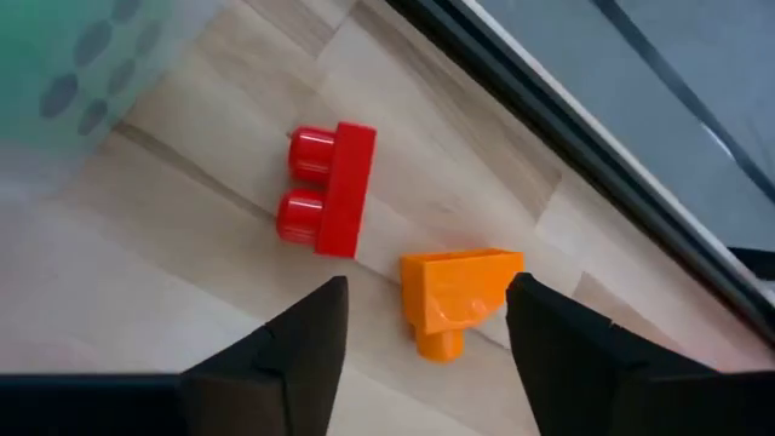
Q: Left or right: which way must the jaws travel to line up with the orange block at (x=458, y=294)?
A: Right
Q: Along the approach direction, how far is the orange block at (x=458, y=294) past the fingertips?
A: ~8.6 cm
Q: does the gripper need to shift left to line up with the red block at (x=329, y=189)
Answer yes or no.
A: Yes
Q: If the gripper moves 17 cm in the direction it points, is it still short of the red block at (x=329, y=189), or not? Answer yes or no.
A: No
